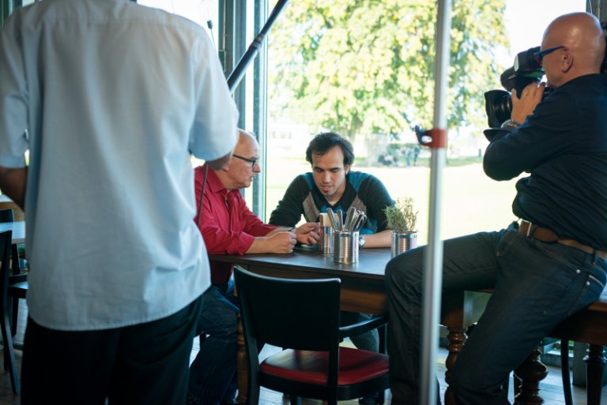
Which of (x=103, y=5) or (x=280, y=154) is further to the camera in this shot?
(x=280, y=154)

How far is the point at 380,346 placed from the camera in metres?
2.83

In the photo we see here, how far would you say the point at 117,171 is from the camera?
123cm

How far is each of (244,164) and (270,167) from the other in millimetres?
1414

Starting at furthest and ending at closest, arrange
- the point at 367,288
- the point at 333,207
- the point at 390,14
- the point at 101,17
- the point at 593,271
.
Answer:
the point at 390,14, the point at 333,207, the point at 367,288, the point at 593,271, the point at 101,17

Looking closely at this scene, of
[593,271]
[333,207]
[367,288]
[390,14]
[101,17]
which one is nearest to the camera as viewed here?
[101,17]

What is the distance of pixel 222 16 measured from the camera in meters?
4.07

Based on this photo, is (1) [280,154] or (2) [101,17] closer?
(2) [101,17]

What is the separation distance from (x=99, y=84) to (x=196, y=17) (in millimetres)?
3130

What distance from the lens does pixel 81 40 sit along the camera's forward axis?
4.03 feet

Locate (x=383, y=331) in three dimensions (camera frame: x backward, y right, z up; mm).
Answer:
(-2801, 341, -547)

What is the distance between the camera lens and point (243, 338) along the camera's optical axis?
221 cm

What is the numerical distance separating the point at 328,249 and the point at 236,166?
52 centimetres

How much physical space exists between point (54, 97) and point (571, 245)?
136 cm

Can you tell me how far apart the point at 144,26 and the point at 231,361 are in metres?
1.58

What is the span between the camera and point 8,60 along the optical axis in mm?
1229

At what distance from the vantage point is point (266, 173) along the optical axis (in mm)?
4117

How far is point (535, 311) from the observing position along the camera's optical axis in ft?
5.91

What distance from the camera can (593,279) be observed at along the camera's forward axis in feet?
5.90

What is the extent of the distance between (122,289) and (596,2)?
257 cm

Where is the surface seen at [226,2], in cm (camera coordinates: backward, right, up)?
(-404, -47, 122)

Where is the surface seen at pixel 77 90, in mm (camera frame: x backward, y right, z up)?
(-1228, -420, 209)

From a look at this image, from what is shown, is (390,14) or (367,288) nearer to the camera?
(367,288)
